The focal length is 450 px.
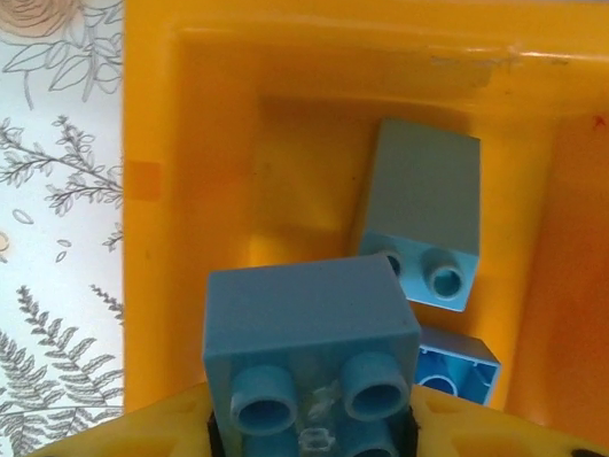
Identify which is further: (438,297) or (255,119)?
(255,119)

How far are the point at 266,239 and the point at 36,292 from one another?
0.093 meters

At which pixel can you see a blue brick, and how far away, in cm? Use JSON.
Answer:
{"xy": [306, 330], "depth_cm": 6.6}

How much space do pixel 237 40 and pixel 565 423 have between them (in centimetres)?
13.8

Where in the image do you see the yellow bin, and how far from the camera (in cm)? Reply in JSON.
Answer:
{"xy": [150, 184], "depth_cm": 8.0}

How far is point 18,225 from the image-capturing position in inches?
6.52

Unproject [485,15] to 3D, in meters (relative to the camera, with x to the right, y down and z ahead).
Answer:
(0.029, -0.034, 0.072)

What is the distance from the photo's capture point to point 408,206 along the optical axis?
0.396 feet

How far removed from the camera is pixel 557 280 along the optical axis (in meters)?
0.141

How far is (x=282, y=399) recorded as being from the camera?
0.063 meters

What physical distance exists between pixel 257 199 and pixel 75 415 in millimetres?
117

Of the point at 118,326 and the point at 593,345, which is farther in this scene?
the point at 118,326

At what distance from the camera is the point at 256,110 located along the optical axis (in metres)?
0.146

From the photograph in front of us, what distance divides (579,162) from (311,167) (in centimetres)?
8.2

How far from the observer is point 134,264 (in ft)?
0.271

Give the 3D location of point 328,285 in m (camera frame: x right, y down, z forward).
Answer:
(0.004, 0.009, 0.074)

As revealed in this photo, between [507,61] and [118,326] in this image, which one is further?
[118,326]

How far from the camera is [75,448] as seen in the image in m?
0.065

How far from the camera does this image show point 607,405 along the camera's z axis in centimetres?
11.5
